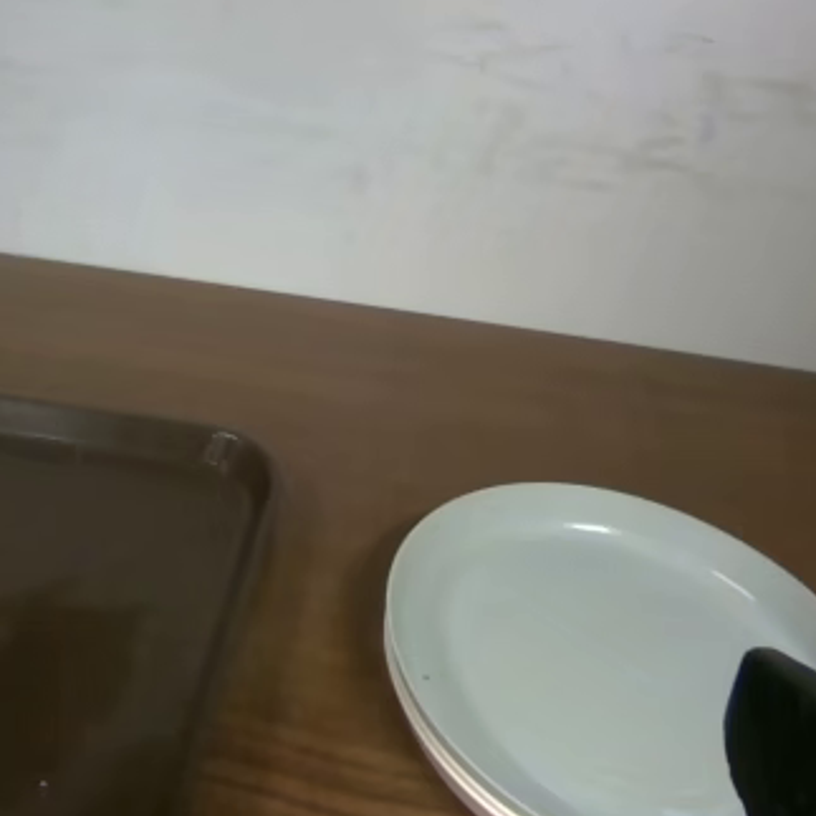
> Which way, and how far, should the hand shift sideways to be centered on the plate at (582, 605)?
Around 0.11 metres right.
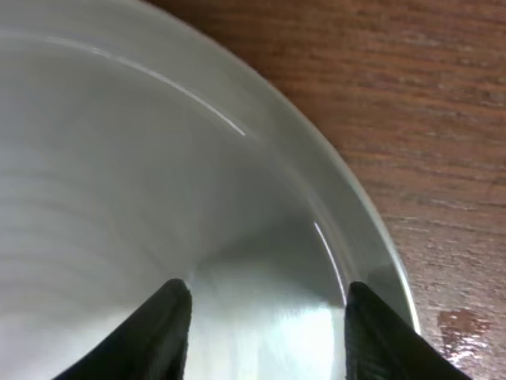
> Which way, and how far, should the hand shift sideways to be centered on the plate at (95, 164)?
Around 0.04 metres left.
